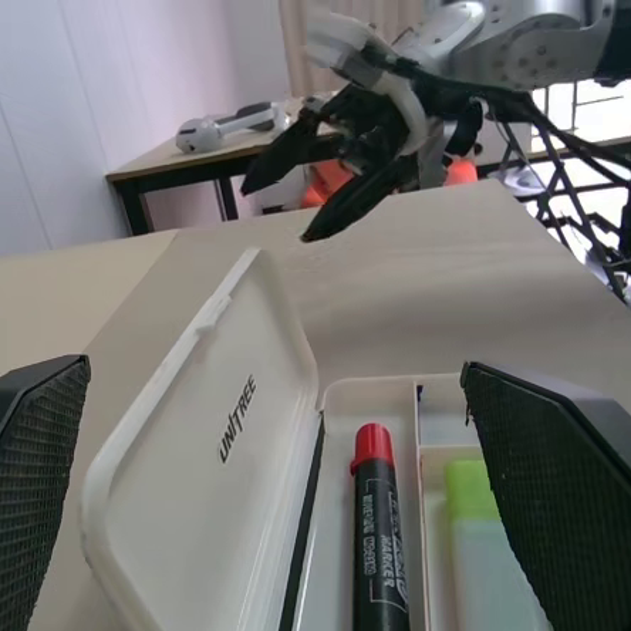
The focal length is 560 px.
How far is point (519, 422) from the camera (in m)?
0.08
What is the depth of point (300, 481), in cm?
25.4
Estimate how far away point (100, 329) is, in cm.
50.3
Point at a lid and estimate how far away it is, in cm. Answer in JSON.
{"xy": [212, 441], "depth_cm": 20.1}
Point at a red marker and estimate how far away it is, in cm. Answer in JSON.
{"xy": [373, 554], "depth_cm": 20.1}
